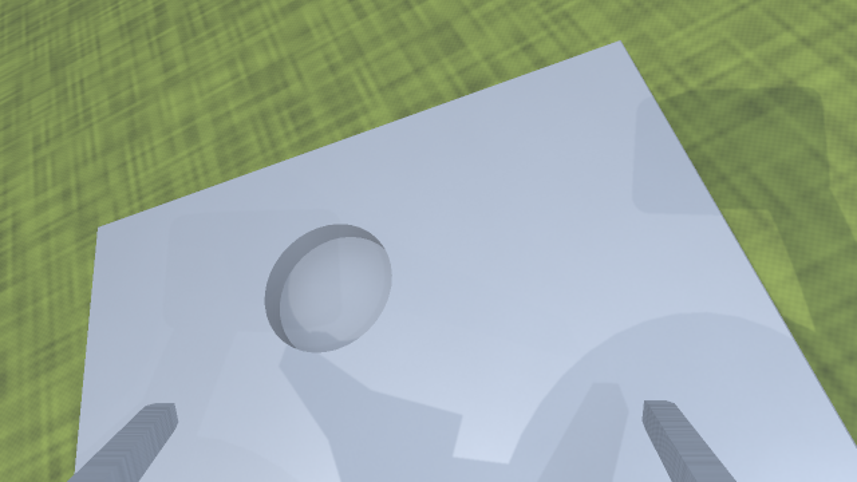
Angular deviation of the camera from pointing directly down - 30 degrees
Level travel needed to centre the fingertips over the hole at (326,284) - 1.9 inches
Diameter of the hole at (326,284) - 1.5 inches
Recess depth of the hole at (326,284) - 0.3 inches
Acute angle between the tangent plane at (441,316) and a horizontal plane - 0 degrees
